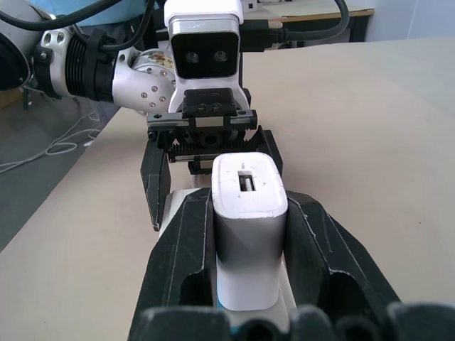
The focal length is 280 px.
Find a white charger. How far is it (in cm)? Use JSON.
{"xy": [249, 193], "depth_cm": 8.5}
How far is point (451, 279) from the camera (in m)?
0.151
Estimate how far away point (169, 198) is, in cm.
16.2
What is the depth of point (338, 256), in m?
0.062
